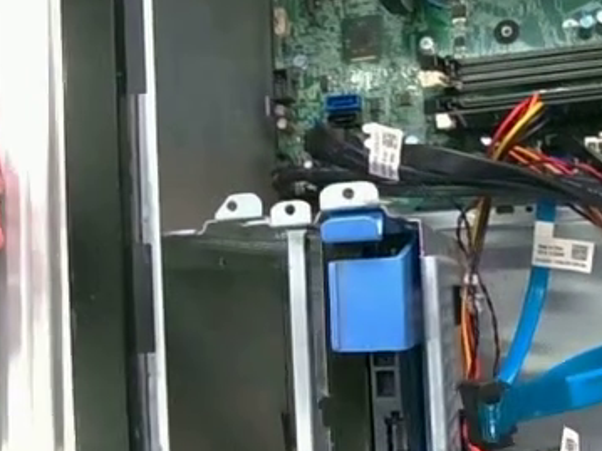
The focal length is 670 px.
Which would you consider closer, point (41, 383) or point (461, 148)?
point (461, 148)

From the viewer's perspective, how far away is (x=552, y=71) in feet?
0.984

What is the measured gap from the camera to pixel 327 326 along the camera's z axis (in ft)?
0.640

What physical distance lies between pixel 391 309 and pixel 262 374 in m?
0.147

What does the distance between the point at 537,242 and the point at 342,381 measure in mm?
119

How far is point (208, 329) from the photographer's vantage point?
0.269m

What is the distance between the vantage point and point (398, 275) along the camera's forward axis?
185mm

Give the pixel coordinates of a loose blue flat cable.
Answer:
[564, 383]

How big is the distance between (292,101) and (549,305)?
6.51 inches

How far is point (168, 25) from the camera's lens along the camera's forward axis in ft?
0.825

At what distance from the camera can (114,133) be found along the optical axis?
0.199 m

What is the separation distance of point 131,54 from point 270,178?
0.136m

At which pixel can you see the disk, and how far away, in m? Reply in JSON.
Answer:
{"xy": [373, 292], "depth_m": 0.187}

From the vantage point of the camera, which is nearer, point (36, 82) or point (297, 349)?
point (297, 349)

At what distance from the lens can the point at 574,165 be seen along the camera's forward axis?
0.250m

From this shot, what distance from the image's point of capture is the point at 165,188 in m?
0.239

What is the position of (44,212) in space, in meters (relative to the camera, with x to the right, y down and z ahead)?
(-0.156, -0.008, 0.428)

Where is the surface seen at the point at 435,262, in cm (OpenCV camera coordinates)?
(4.0, 1.1, 19.3)

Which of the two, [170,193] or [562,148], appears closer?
[170,193]
